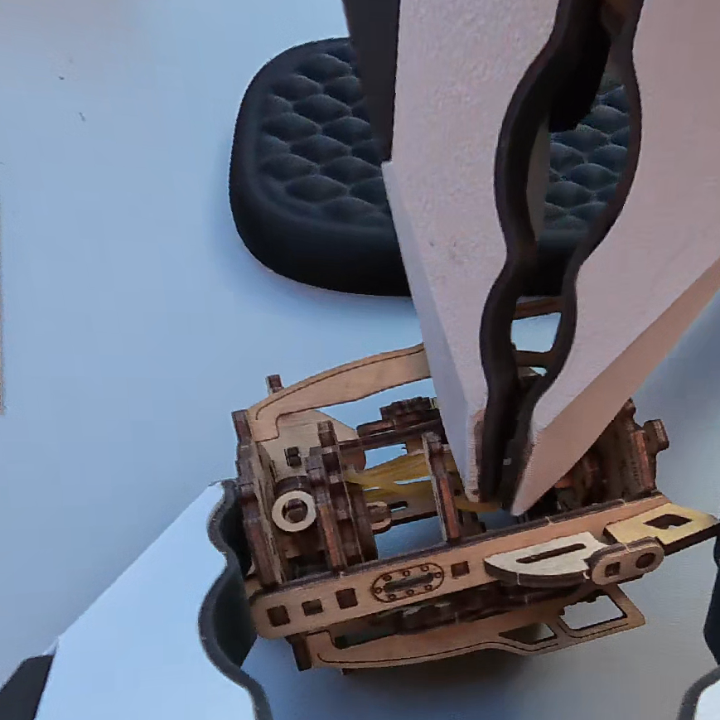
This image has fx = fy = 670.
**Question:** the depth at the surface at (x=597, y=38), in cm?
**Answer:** roughly 13.7 centimeters

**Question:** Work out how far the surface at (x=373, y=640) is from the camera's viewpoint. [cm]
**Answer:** roughly 13.3 centimeters

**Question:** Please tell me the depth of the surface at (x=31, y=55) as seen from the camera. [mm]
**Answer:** roughly 349 millimeters

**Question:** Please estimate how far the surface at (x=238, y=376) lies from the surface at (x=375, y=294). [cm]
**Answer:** roughly 5.7 centimeters

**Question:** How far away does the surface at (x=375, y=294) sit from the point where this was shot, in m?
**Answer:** roughly 0.253 meters

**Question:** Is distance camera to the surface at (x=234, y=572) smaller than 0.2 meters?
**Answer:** yes

